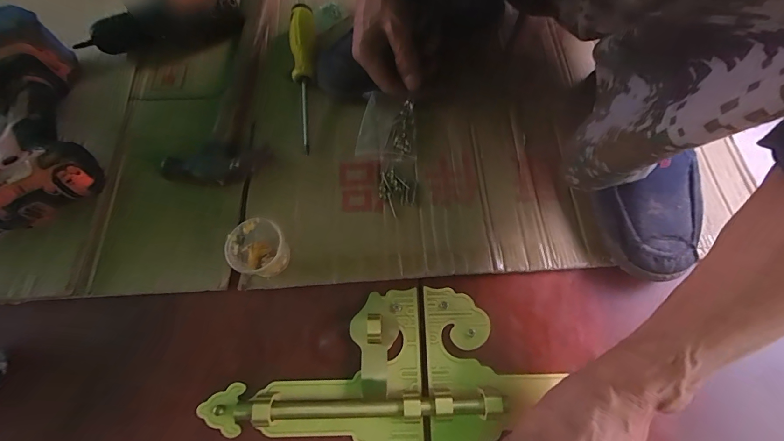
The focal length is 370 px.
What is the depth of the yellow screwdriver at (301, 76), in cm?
44.4
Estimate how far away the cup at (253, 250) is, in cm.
35.2
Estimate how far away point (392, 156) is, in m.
0.402
